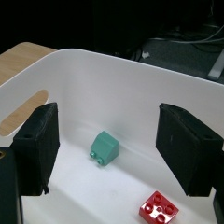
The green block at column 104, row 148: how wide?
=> About 0.040 m
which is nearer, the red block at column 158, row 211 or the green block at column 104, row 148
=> The red block
